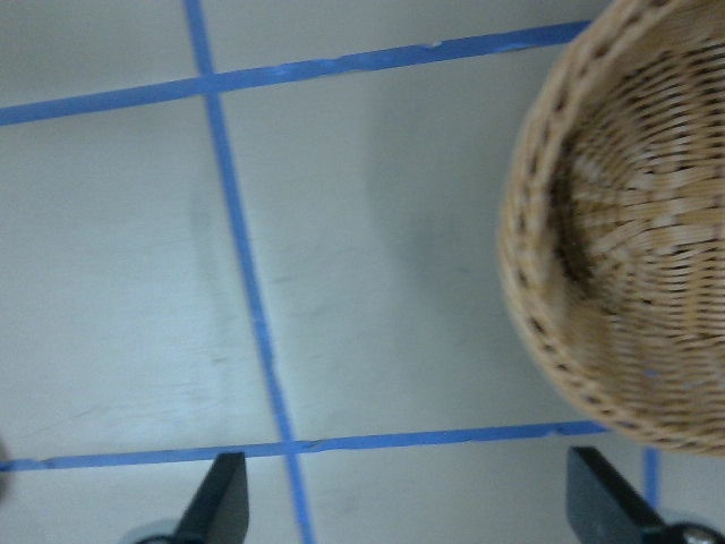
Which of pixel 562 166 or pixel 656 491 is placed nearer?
pixel 562 166

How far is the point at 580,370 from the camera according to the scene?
253mm

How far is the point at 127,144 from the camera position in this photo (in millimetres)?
309

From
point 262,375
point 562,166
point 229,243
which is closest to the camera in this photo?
point 562,166

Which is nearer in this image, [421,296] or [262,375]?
[421,296]

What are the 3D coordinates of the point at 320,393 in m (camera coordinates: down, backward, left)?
(0.080, -0.346, 0.029)

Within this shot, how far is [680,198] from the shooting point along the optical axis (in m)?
0.284

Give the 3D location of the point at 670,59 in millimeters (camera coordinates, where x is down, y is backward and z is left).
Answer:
(-109, -267, -156)

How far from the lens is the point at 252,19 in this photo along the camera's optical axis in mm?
284

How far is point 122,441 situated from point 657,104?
39.4 centimetres

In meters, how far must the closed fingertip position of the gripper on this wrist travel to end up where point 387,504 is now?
0.231

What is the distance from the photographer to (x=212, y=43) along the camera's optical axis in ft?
0.951

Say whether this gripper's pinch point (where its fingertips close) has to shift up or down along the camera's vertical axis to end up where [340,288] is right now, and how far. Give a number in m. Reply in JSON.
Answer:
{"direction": "up", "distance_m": 0.048}

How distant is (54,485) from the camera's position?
0.384 m

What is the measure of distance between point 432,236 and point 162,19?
0.192 metres

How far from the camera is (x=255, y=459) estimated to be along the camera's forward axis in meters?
0.364

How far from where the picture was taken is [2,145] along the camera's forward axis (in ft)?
1.032

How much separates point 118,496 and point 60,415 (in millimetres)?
74

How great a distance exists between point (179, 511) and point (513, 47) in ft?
1.237

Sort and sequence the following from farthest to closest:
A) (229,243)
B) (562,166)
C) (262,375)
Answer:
1. (262,375)
2. (229,243)
3. (562,166)

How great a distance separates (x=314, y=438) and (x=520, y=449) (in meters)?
0.137

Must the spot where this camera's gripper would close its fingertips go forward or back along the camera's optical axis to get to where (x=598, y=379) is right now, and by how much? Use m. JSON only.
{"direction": "forward", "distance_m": 0.098}

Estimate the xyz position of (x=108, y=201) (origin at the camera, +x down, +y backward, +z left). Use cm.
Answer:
(-4.3, -31.9, 15.6)

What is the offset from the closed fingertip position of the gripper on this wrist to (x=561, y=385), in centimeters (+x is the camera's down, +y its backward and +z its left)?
(-0.1, -10.0, -8.5)

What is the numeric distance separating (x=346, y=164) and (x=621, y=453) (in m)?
0.256

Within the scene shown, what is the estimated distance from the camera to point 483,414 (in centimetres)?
34.1
